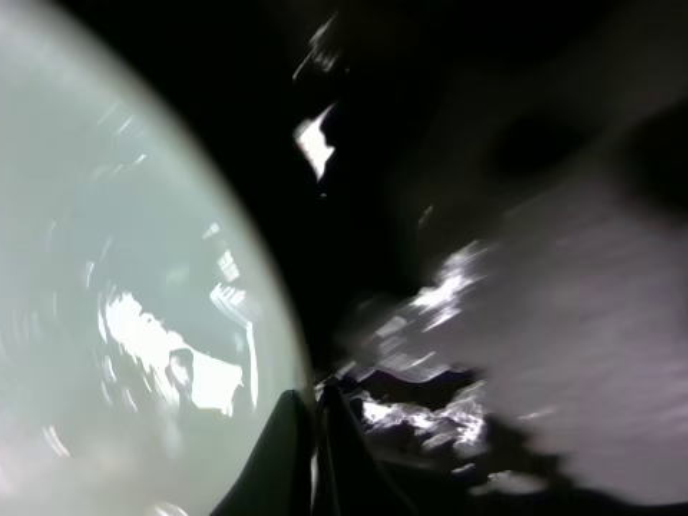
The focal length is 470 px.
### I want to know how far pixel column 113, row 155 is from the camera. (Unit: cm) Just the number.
9.0

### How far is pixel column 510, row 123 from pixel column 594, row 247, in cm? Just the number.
2.6

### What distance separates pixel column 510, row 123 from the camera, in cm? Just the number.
7.2

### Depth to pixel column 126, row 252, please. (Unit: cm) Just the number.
9.8

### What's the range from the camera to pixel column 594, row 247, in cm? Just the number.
8.1

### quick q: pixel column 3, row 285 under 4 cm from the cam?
No.

